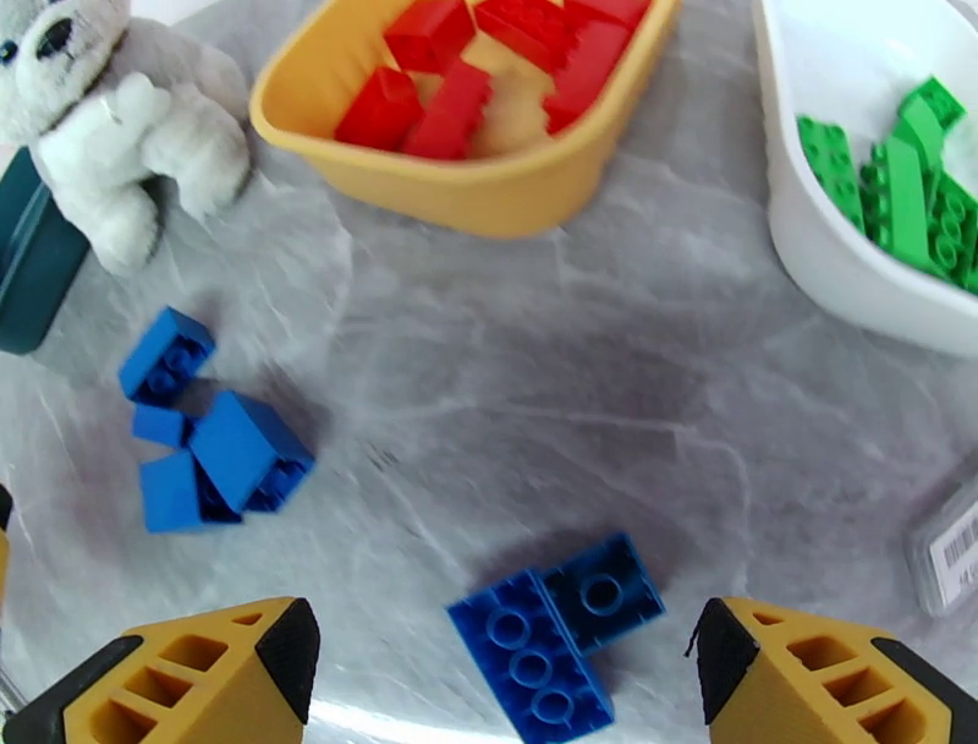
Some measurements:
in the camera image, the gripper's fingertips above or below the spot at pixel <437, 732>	above
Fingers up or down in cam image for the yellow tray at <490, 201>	up
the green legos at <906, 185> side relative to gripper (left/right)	right
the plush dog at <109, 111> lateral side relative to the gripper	left
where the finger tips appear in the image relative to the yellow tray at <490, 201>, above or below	below
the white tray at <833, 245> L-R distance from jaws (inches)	right: 4
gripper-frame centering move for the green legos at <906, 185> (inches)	right: 7 and up: 3
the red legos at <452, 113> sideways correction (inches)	left: 1
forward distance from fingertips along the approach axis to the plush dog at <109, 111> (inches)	6
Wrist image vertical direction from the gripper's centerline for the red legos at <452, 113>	up
